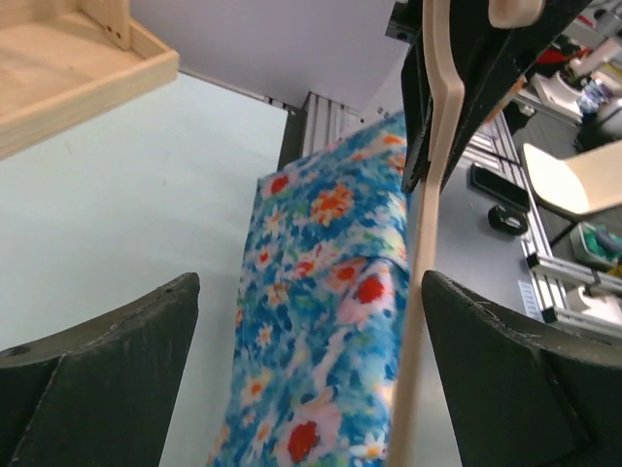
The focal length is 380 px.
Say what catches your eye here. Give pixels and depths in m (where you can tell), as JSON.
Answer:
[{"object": "skirt", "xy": [311, 322], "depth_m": 0.285}, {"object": "hanger bar", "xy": [426, 253]}]

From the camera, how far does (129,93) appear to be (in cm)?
61.9

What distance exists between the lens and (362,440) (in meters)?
0.199

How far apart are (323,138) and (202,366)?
0.488 meters

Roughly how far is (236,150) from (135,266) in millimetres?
274

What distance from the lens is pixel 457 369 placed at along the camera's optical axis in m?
0.114

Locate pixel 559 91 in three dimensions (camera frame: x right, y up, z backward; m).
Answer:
(0.801, 0.461, -1.233)

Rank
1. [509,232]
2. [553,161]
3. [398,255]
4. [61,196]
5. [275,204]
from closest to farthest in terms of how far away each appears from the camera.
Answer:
[398,255] < [275,204] < [61,196] < [509,232] < [553,161]

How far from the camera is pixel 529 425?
7.6cm

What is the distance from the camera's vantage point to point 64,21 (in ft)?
2.194

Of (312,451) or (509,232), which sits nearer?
(312,451)

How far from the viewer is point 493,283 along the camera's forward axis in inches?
28.27

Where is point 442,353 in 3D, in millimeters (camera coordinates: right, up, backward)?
(43, -40, -126)

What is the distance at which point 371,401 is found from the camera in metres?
0.210

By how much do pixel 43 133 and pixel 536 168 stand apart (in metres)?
2.018

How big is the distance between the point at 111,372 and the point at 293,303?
0.231 metres

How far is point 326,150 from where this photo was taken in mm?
404

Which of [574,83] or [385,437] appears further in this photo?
[574,83]
